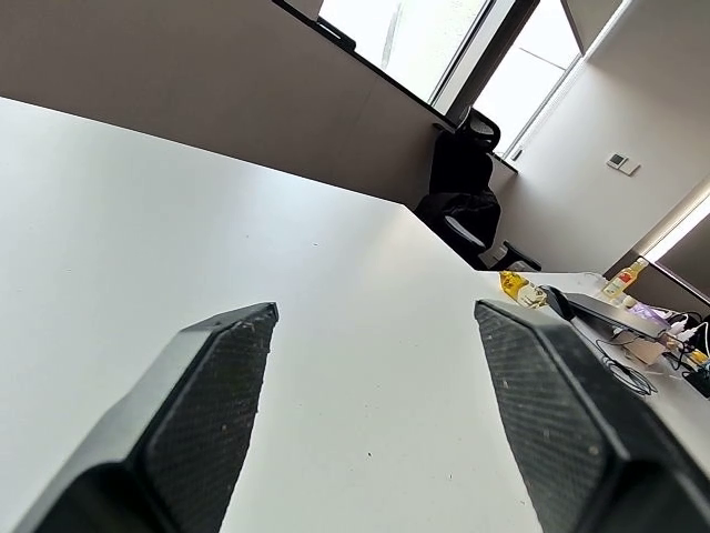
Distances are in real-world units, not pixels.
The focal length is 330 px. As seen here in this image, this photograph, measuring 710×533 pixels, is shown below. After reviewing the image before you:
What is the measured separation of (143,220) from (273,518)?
0.247 m

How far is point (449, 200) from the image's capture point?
4.791 feet

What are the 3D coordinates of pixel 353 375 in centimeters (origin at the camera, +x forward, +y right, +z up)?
(26.5, -1.1, -6.9)

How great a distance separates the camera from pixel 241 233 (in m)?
0.339

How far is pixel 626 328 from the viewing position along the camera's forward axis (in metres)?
0.761

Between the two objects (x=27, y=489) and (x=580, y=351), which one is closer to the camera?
(x=580, y=351)

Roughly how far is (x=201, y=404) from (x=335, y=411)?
0.585 feet

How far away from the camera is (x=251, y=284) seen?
0.286 meters

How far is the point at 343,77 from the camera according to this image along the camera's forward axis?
3.637 feet

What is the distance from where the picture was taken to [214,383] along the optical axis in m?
0.067

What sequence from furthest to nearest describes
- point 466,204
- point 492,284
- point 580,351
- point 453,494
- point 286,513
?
point 466,204, point 492,284, point 453,494, point 286,513, point 580,351

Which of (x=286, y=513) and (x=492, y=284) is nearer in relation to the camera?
(x=286, y=513)

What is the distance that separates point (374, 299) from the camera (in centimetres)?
37.5

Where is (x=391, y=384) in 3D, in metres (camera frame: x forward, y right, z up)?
(0.280, 0.020, -0.080)

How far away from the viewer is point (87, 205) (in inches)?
10.19

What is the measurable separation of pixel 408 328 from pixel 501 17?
1.797 meters

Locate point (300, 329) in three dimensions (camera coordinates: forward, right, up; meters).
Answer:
(0.274, -0.055, -0.033)

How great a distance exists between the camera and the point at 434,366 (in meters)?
0.335

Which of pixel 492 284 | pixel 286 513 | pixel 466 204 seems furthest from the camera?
pixel 466 204

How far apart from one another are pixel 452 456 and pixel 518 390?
0.683ft

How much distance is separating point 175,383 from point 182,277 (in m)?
0.221

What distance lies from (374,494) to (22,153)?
367 millimetres
